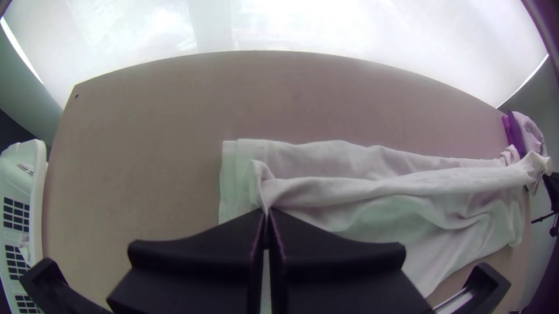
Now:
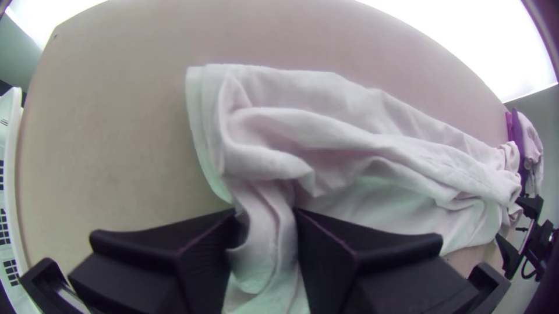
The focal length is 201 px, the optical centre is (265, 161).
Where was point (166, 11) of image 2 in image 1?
[187, 83]
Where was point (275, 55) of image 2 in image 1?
[289, 123]
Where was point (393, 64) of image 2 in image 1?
[389, 110]
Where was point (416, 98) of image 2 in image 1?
[413, 136]
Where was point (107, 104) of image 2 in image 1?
[143, 170]
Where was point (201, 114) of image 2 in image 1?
[235, 181]
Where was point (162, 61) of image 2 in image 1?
[192, 133]
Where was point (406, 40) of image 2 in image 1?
[398, 82]
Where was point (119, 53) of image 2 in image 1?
[148, 123]
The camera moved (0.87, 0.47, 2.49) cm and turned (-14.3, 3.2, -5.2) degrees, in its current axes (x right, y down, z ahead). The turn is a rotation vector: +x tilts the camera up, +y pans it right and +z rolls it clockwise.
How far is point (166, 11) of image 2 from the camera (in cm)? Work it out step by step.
In image 1: (187, 83)
Lens distortion: too large to triangulate
Depth by eye: about 11.5 cm
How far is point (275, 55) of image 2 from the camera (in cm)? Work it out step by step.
In image 1: (289, 123)
Lens distortion: too large to triangulate
Depth by eye: about 12.3 cm
